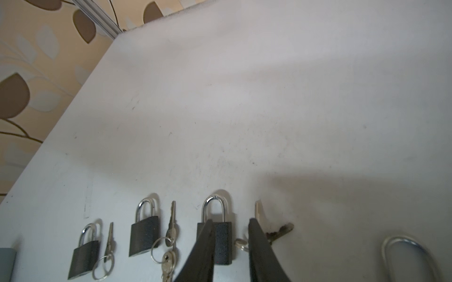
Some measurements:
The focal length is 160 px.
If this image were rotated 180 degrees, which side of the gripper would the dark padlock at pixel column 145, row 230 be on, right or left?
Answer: right
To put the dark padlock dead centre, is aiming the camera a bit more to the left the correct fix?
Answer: yes
